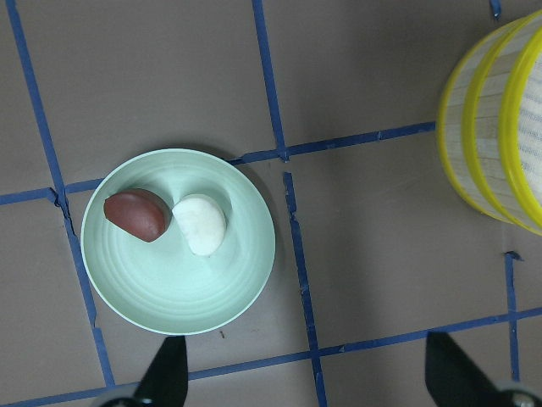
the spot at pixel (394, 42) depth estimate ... 41.4 cm
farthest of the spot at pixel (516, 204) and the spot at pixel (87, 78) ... the spot at pixel (87, 78)
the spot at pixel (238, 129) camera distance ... 42.2 cm
